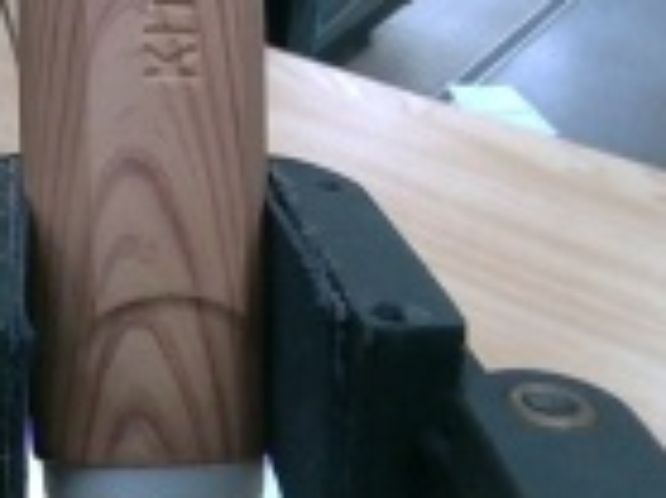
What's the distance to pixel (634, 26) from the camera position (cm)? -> 226.4 centimetres
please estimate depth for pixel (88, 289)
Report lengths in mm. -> 91 millimetres
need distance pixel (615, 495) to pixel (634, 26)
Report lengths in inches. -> 91.0 inches
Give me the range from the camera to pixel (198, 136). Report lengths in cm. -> 9.4 centimetres
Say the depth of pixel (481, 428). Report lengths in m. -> 0.076 metres
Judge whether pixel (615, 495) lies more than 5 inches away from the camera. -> no
